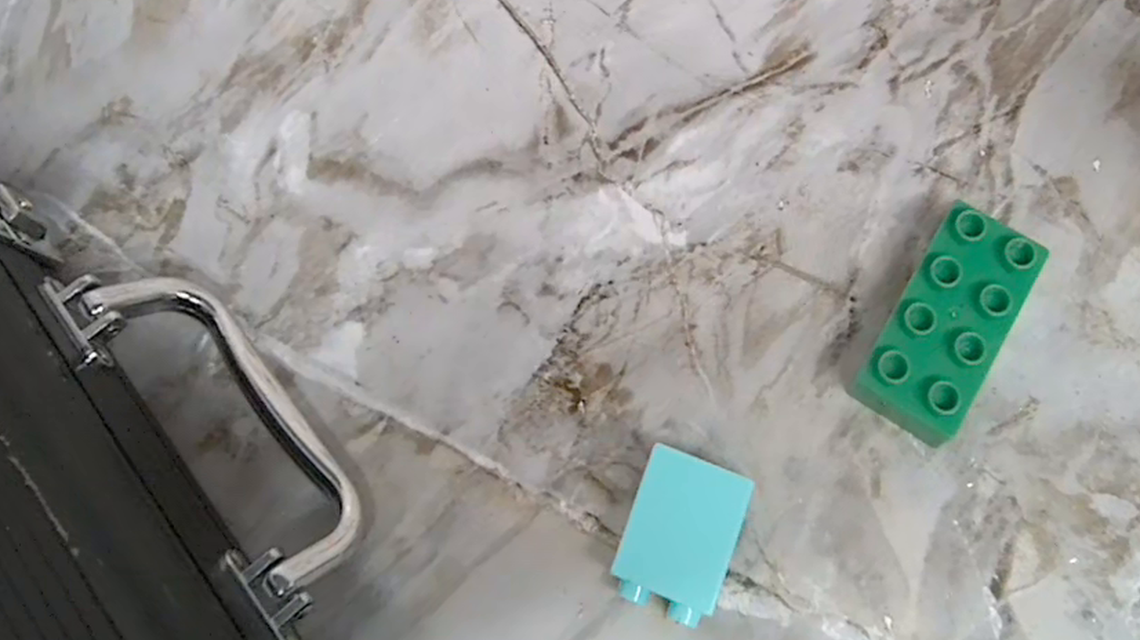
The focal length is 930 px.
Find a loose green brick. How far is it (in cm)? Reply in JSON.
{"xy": [951, 322], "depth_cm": 27.9}
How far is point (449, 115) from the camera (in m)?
0.33
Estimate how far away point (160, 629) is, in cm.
22.6
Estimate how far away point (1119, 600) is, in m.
0.27
